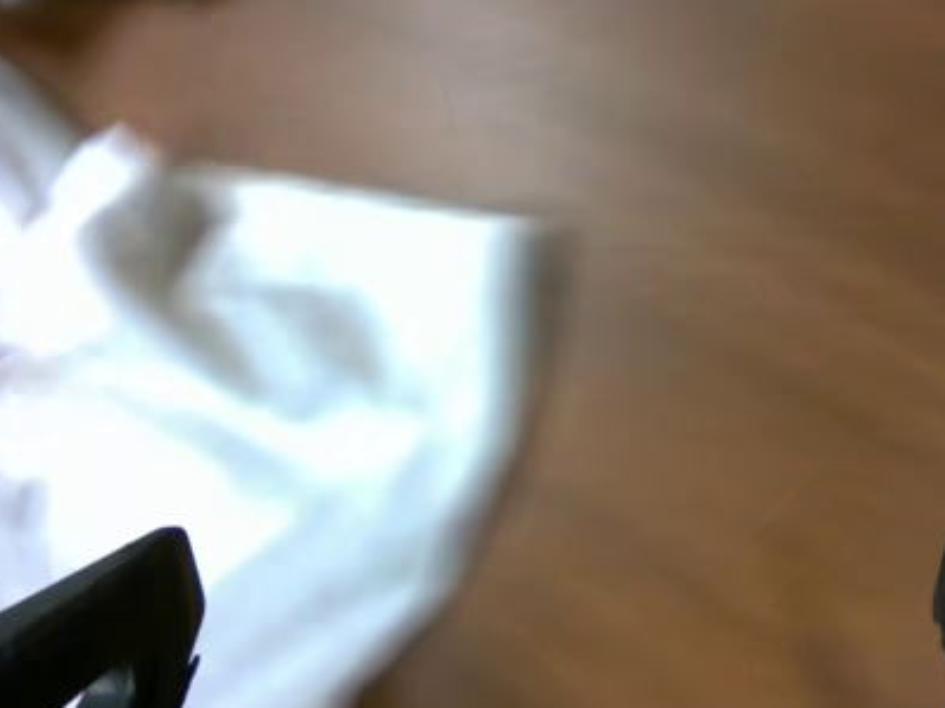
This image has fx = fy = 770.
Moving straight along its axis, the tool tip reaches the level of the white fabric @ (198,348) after 15.5 cm.
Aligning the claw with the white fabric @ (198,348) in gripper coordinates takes 13.2 cm left and 5.5 cm down.
